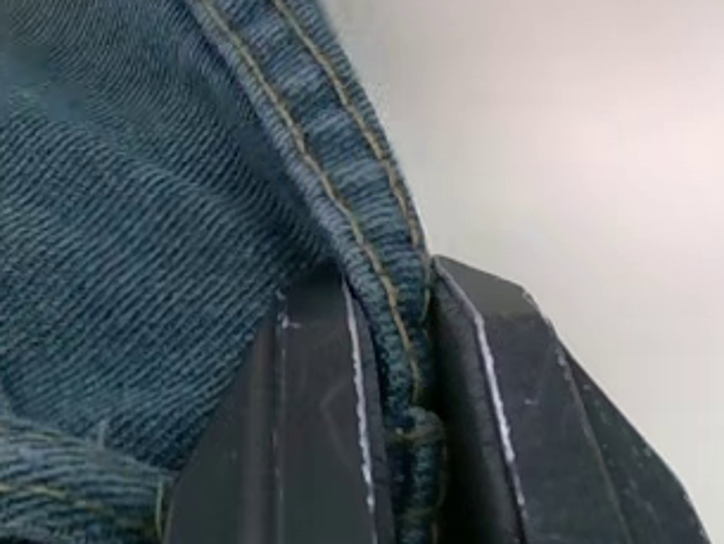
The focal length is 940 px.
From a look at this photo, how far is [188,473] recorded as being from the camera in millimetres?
66

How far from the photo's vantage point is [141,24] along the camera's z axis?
0.110 meters

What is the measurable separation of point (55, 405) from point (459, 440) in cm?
3.9

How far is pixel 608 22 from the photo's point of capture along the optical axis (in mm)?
124

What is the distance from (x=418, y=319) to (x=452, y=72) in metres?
0.045

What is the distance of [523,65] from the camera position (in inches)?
4.71

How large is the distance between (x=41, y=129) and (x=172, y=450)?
0.141 ft

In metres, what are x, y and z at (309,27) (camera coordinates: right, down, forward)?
(-0.006, -0.027, 0.102)

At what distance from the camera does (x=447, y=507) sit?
0.073m

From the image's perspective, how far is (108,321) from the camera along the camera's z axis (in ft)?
0.305

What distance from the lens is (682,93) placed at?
11.8 cm

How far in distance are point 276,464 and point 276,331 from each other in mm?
17

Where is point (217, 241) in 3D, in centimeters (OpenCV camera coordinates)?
(-1.6, -0.3, 9.9)

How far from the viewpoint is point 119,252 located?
3.82 inches

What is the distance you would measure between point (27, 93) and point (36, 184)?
14 mm

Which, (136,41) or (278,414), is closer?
(278,414)

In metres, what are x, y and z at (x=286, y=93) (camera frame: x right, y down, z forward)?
(-0.008, -0.019, 0.097)

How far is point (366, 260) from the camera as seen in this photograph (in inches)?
3.47
